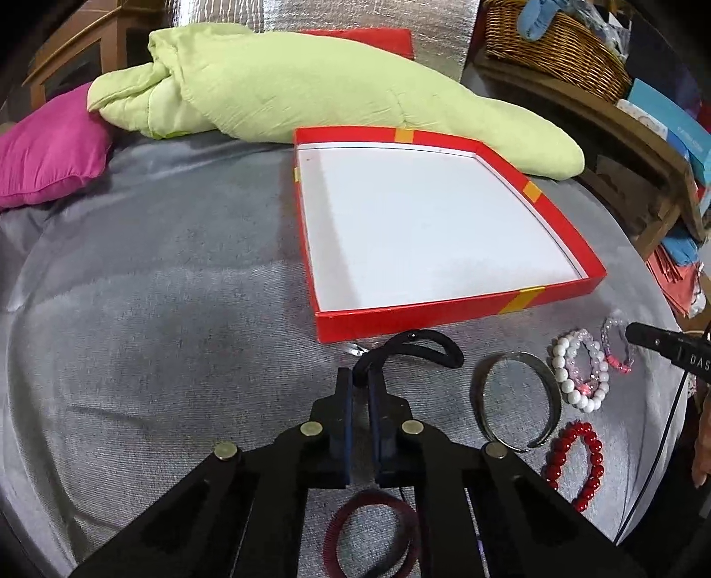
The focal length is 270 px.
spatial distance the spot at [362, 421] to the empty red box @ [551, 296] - 6.6 inches
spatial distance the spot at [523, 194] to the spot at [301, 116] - 11.3 inches
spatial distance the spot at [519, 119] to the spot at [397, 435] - 19.7 inches
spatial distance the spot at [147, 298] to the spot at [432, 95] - 15.5 inches
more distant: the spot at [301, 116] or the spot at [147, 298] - the spot at [301, 116]
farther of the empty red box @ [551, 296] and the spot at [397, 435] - the empty red box @ [551, 296]
